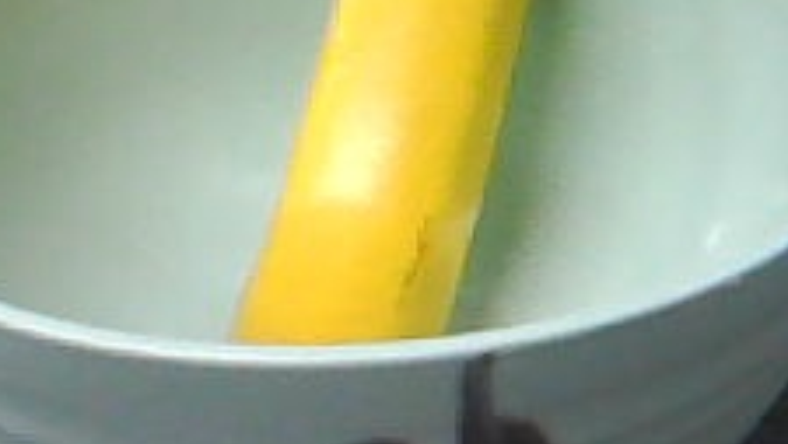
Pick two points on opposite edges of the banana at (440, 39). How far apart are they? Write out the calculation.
Actual span ≈ 3.8 cm
Opposite edges: (332, 8), (514, 61)
Apparent span = sqrt((514 - 332)^2 + (61 - 8)^2) = 190 px
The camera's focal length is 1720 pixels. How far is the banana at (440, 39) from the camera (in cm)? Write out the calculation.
Depth = focal length * actual span / apparent span = 1720 * 3.8 / 190 = 34.4 cm
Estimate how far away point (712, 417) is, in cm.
26.5
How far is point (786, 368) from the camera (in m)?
0.284
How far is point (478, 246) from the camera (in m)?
0.389
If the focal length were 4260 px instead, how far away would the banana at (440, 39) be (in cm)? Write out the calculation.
Depth = focal length * actual span / apparent span = 4260 * 3.8 / 190 = 85.2 cm
